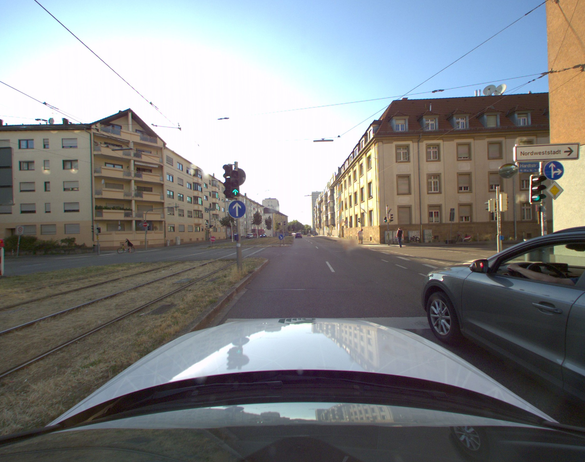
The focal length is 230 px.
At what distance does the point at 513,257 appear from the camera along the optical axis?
109 inches

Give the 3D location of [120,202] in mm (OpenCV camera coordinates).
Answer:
(-24197, -3950, 32113)

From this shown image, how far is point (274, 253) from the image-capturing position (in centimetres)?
1576

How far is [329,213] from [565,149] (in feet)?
160

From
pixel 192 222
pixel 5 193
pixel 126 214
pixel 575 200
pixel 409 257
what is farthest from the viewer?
pixel 192 222

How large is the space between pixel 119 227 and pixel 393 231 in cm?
3451

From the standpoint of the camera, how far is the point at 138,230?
3158cm

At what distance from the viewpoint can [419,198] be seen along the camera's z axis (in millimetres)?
24719

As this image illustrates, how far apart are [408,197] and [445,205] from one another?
13.7 feet

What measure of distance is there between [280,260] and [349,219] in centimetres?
2873

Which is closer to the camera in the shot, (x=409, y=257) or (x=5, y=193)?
(x=5, y=193)

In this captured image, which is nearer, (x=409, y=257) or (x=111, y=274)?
(x=111, y=274)

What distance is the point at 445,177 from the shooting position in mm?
24701

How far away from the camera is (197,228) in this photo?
48.2m

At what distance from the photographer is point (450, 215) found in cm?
2463

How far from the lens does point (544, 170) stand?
693 centimetres

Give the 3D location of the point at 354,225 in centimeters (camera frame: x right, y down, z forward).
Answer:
(966, -83, 3543)

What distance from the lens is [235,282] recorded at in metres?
6.57

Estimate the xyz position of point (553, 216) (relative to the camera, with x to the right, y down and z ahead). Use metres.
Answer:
(9.69, -0.55, 8.37)

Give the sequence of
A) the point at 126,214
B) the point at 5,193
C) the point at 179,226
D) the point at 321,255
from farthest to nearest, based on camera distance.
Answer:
the point at 179,226, the point at 126,214, the point at 321,255, the point at 5,193

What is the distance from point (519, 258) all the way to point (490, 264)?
0.26 m

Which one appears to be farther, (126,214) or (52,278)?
(126,214)

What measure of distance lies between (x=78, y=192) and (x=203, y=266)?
31242 millimetres
